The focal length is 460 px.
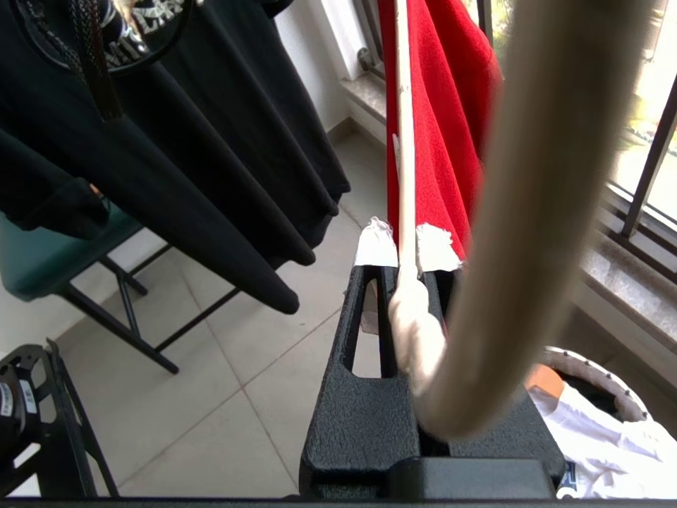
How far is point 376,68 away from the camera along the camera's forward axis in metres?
1.49

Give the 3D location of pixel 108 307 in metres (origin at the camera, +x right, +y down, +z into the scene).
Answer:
(-0.835, 0.198, 1.724)

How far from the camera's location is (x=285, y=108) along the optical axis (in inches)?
29.89

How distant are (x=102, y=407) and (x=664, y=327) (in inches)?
64.07

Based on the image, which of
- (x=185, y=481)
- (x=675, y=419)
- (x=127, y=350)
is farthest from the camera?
(x=127, y=350)

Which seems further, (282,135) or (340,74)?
(340,74)

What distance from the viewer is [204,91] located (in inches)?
25.66

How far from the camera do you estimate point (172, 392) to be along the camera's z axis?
1.47m

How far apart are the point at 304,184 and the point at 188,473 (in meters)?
0.96

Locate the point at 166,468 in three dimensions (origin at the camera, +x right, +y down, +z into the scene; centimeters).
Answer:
(-49.6, 62.0, 135.0)

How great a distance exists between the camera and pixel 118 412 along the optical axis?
5.001 feet

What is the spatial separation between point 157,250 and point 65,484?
1431 mm

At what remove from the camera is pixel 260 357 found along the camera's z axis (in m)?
1.41

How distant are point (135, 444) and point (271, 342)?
0.52 m

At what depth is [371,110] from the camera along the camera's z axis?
148.7 cm

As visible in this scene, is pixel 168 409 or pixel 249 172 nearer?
pixel 249 172

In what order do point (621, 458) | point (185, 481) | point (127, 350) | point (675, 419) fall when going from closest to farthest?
1. point (621, 458)
2. point (675, 419)
3. point (185, 481)
4. point (127, 350)

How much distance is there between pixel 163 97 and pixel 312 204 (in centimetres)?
33.3

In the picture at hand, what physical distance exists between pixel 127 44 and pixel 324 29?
3.395ft

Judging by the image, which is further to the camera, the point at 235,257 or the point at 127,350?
the point at 127,350

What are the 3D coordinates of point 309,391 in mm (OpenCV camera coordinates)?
(-78, 386, 1294)

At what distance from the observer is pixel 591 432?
2.470 ft

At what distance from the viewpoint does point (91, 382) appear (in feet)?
5.38
